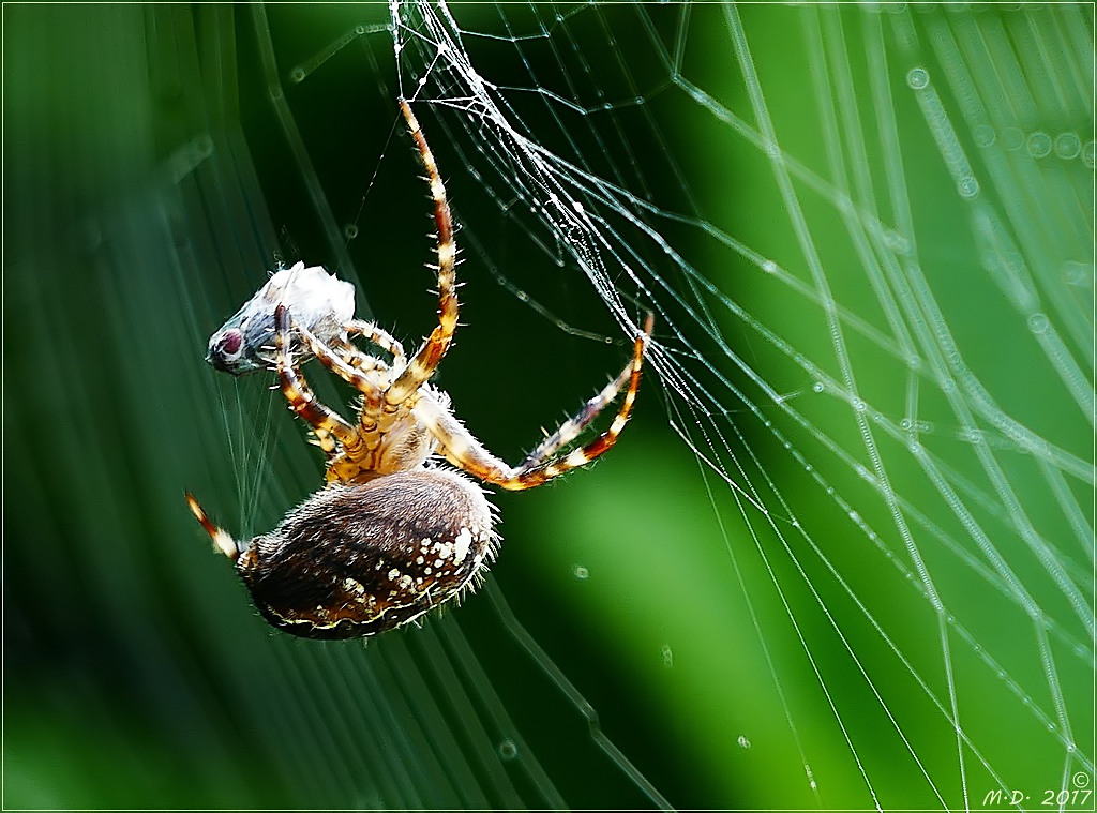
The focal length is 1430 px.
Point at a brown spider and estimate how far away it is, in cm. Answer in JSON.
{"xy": [393, 477], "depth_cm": 6.9}
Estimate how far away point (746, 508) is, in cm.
7.5
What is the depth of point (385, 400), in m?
0.068
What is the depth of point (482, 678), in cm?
8.8
